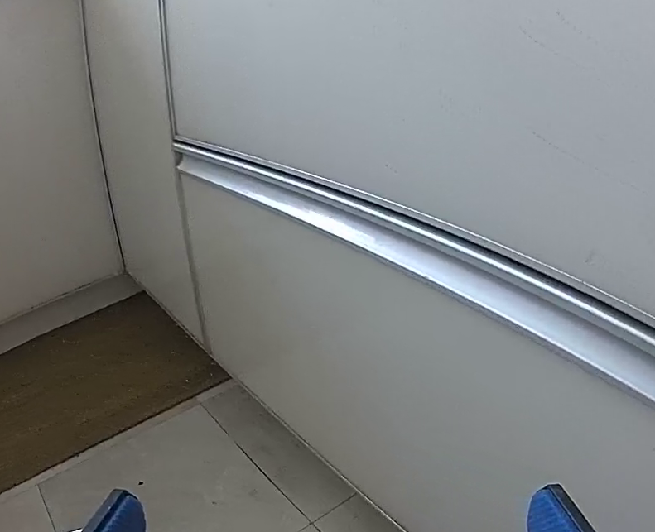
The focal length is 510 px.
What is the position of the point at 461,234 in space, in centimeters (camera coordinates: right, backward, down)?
(7.8, -29.4, -2.0)

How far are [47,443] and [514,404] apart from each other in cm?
70.5

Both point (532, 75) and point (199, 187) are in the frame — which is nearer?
point (532, 75)

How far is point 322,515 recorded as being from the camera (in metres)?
0.572

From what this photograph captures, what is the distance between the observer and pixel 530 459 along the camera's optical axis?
29.6cm

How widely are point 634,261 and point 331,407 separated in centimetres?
34.7

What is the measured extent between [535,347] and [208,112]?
1.291ft

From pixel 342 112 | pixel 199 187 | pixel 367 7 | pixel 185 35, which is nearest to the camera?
pixel 367 7

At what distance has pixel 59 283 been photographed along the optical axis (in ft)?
3.010

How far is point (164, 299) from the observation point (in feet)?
2.740

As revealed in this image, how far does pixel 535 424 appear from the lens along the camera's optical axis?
11.26 inches

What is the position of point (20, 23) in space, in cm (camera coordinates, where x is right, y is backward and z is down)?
(-52.3, -69.8, -44.9)

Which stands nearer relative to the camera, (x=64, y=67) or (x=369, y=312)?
(x=369, y=312)

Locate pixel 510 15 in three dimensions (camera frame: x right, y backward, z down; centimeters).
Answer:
(9.0, -22.6, -13.2)

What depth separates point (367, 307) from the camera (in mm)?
393

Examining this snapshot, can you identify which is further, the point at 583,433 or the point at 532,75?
the point at 583,433

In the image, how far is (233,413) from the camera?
2.442ft

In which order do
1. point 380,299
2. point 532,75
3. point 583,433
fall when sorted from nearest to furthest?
point 532,75
point 583,433
point 380,299

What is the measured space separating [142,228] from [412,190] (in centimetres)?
61.5

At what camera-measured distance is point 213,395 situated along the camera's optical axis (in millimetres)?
780

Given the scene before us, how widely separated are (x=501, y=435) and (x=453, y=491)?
0.298 feet

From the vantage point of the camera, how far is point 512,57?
0.235 m

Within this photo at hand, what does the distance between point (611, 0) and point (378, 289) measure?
25.6 cm
